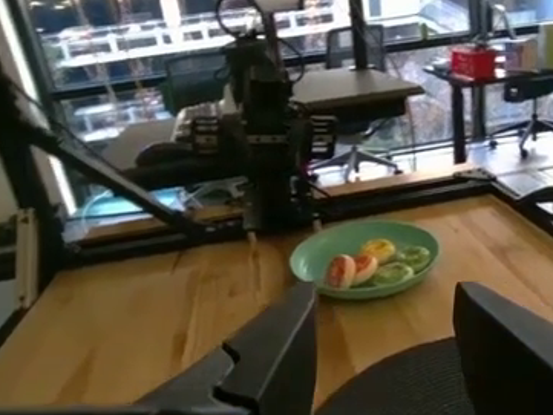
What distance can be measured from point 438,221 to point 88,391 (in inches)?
20.73

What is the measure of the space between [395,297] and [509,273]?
0.483ft

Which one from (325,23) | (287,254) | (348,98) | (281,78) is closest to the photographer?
(281,78)

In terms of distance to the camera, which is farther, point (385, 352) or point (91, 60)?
point (91, 60)

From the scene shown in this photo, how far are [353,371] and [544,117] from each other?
376.3 centimetres

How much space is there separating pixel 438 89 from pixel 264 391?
3.76 meters

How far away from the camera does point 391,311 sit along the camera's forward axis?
1.847 feet

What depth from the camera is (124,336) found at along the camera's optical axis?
0.62m

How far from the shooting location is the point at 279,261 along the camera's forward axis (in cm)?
73.8

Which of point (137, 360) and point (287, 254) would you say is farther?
point (287, 254)

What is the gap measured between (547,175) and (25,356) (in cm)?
331.3

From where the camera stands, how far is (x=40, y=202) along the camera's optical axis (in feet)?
2.63

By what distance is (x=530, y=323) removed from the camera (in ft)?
0.25

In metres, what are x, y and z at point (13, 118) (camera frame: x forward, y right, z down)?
(0.763, -0.365, -0.124)

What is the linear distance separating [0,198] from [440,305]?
3721 millimetres

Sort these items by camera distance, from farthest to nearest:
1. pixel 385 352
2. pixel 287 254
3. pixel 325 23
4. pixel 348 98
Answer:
pixel 325 23 > pixel 348 98 > pixel 287 254 > pixel 385 352

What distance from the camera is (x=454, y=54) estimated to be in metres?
2.57

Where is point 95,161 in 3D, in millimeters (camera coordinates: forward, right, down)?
(833, -278, -71)

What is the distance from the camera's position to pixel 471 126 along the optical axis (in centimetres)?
351.8

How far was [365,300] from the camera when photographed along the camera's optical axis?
0.59m

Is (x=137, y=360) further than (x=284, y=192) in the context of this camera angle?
No

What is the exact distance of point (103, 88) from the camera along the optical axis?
3.70 m

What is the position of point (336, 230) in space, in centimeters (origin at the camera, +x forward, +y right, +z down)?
(74.2, 9.1, 3.4)
